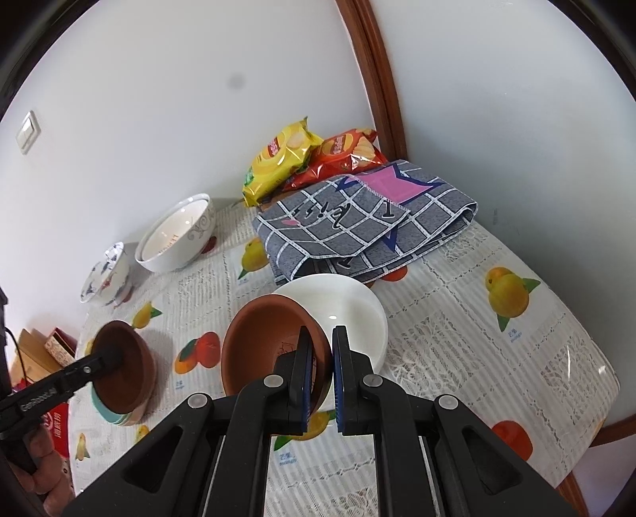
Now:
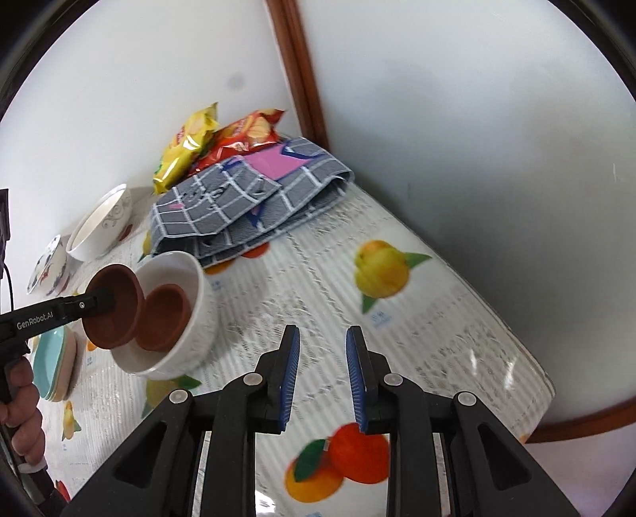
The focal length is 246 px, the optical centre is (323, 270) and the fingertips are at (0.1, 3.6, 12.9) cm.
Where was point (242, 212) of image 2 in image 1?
[379, 235]
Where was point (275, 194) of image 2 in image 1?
[406, 219]
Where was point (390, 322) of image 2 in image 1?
[521, 337]
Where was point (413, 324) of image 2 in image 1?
[536, 338]
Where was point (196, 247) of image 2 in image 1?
[332, 268]
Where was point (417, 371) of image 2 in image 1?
[541, 375]
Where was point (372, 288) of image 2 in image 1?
[503, 309]
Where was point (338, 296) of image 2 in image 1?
[479, 316]
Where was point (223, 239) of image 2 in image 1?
[362, 261]
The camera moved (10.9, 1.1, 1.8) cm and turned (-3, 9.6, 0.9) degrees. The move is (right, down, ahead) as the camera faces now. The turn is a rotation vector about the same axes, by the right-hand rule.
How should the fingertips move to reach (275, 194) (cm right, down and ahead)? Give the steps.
Same point in image 1: (406, 219)
Lens distortion: too large to triangulate
Estimated depth ~ 28.0 cm
Right of the camera ~ -5.7 cm
Down from the camera ~ -9.1 cm
From the fingertips = (right, down, depth) - fingertips = (-5.7, -9.1, 28.0) - (0.1, 3.6, 12.9) = (-5.8, -12.7, 15.1) cm
Between the fingers? no
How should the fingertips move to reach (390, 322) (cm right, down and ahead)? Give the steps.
Same point in image 1: (521, 337)
Lens distortion: too large to triangulate
Estimated depth ~ 19.2 cm
Right of the camera ~ 5.5 cm
Down from the camera ~ 4.2 cm
From the fingertips = (right, down, depth) - fingertips = (5.5, 4.2, 19.2) - (0.1, 3.6, 12.9) = (5.4, 0.6, 6.3) cm
Between the fingers? no
